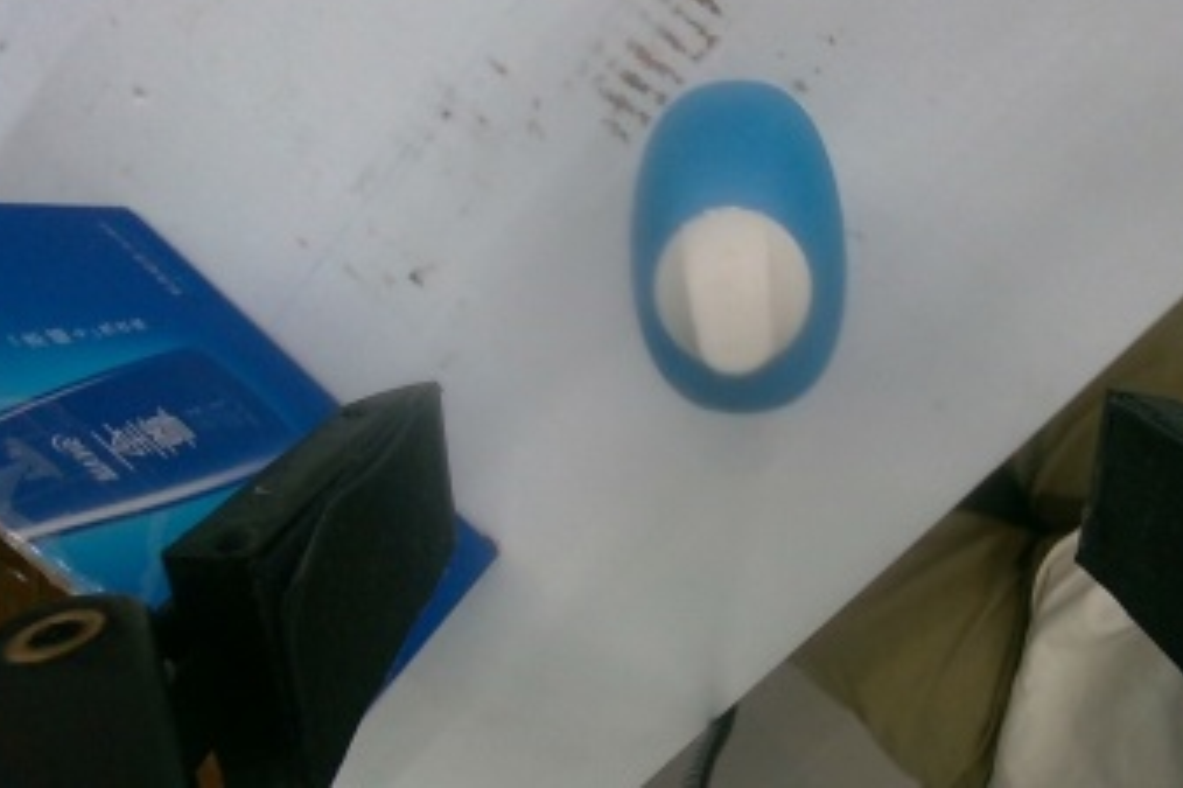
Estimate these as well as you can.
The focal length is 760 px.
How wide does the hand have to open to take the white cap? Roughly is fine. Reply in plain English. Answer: Edge to edge, the white cap spans 32mm.
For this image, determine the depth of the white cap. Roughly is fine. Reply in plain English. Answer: From the lens, the white cap is about 151mm away.
